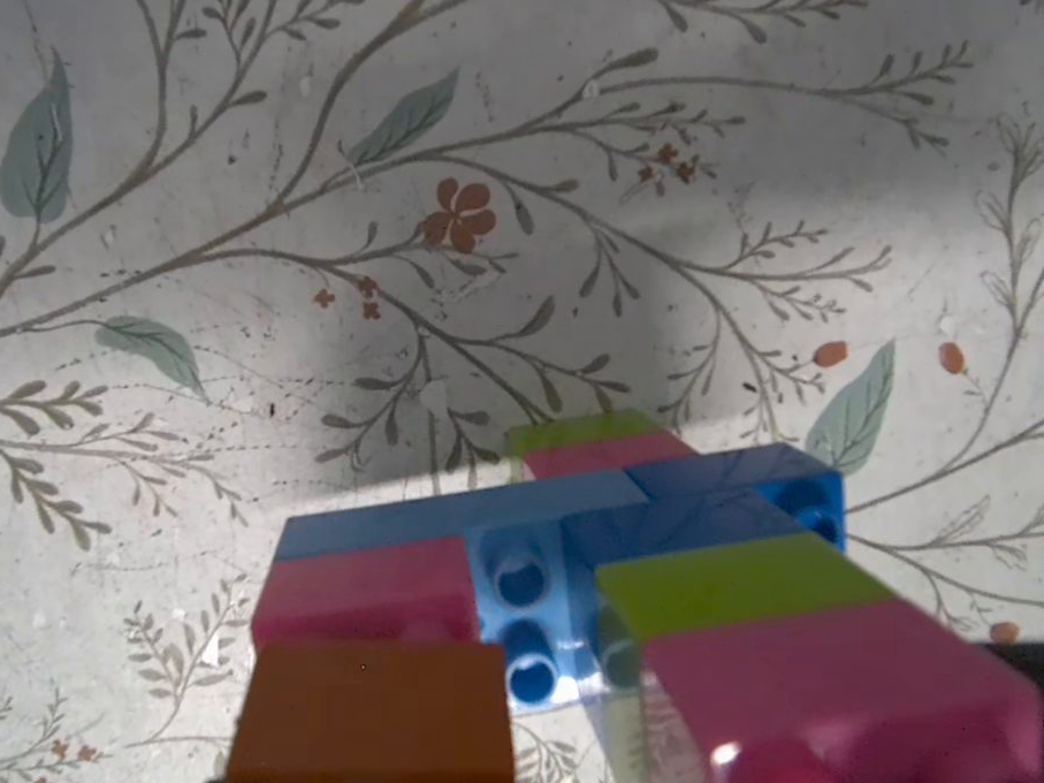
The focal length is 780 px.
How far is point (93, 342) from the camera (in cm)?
17.2
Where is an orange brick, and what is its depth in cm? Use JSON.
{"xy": [375, 765], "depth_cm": 8.3}
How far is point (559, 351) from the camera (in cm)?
18.1
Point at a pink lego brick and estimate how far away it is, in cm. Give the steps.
Pixel: (390, 592)
Endpoints: (262, 593), (472, 588)
Span in the image = sqrt((472 - 262)^2 + (593 - 588)^2) = 210 px
Actual span: about 3.1 cm
Depth = focal length * actual span / span in the image = 780 * 3.1 / 210 = 11.5 cm
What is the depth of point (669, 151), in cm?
17.6
